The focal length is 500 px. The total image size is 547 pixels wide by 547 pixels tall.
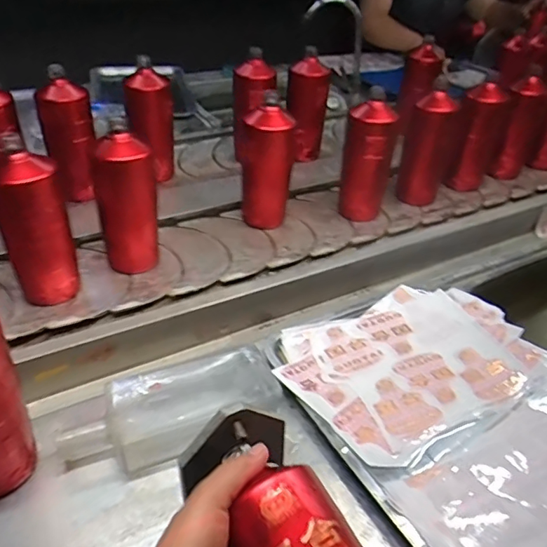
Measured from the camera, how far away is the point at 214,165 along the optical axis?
1041 millimetres

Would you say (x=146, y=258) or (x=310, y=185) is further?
(x=310, y=185)

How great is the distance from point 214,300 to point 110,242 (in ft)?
0.577

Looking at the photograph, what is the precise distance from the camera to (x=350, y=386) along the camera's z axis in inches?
23.71

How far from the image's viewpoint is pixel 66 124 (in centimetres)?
81.3

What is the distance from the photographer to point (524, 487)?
1.714 ft

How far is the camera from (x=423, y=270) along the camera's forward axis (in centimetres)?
88.6

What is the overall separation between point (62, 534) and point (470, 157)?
0.938 m

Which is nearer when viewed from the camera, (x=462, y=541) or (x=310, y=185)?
(x=462, y=541)

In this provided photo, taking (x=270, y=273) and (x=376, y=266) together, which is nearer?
(x=270, y=273)

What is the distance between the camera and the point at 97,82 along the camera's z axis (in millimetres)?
1426

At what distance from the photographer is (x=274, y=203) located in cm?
83.1

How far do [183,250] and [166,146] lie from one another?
0.254 m

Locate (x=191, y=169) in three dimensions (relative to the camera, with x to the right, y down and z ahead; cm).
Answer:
(-17.1, -21.7, 104.1)

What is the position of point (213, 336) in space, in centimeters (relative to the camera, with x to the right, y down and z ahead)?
(-8.4, 8.8, 70.2)

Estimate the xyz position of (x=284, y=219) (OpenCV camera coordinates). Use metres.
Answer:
(0.019, -0.094, 0.870)

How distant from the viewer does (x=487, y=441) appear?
0.559 metres

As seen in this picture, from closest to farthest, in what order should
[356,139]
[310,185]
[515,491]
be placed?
[515,491] < [356,139] < [310,185]

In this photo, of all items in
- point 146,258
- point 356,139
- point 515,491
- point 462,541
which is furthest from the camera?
point 356,139

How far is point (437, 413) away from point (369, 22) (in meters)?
1.799

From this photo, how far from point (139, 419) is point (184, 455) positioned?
9.7 centimetres

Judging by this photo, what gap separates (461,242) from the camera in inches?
36.19

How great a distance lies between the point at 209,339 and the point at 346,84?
109.1 cm
